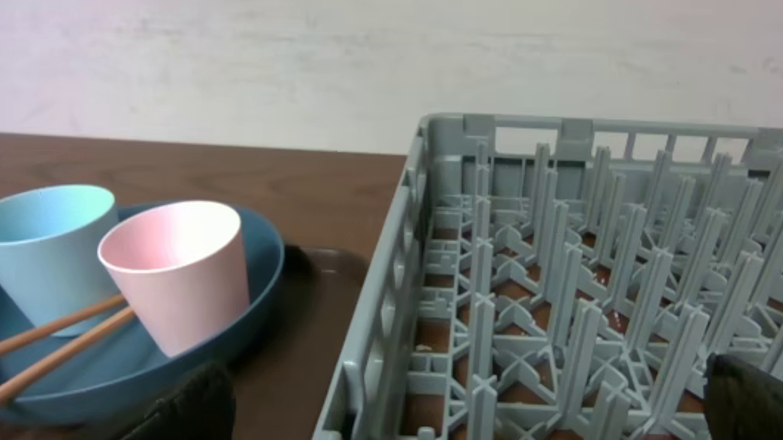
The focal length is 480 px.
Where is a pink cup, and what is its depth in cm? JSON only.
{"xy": [173, 284], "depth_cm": 25.9}
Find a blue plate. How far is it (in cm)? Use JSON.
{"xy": [120, 358], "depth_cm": 30.7}
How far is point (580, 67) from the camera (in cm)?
53.9
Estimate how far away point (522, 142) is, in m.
0.48
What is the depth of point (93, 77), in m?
0.59
